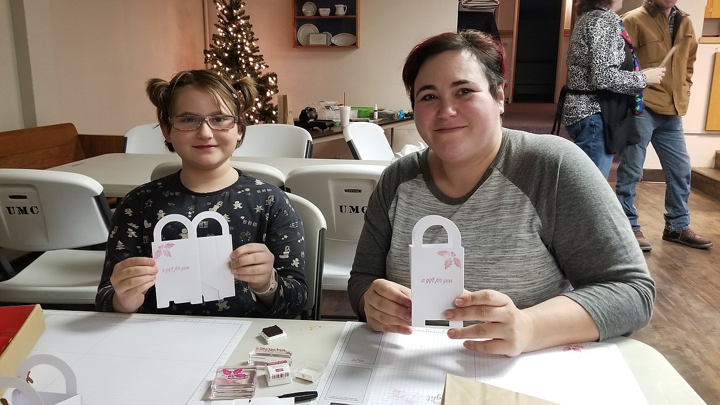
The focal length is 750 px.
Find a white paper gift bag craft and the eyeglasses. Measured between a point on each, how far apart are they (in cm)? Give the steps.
White paper gift bag craft: at (436, 271), depth ≈ 113.9 cm
Eyeglasses: at (199, 120), depth ≈ 147.6 cm
Difference across the image ≈ 51.0 cm
Depth difference = 147.6 − 113.9 = 33.7 cm
Straight-line distance = √(difference across the image² + depth difference²) = √(51.0² + 33.7²) = 61.1 cm
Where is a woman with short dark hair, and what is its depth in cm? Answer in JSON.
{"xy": [498, 215], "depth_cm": 130.1}
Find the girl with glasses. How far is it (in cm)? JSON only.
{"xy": [199, 191], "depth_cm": 151.0}
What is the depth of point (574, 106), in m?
2.820
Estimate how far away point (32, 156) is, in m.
3.305
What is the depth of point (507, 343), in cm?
113.3
